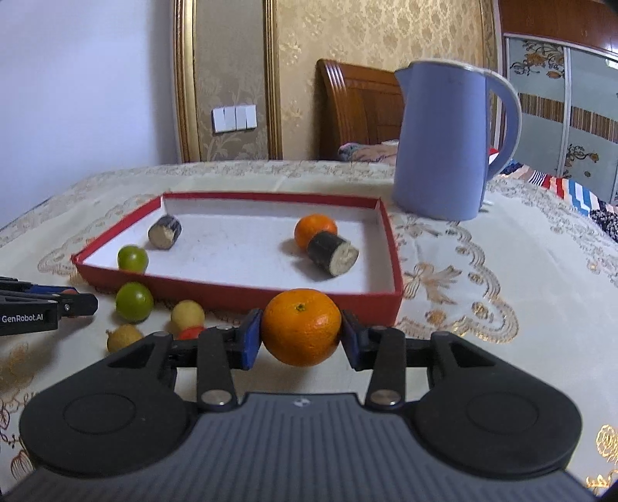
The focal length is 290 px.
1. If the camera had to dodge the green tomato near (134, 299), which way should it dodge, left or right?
Right
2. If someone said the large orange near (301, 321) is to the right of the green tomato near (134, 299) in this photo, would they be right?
Yes
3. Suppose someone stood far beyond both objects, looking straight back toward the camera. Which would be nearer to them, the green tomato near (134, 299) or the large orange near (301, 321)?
The green tomato
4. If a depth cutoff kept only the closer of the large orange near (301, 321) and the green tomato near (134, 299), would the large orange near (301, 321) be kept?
Yes
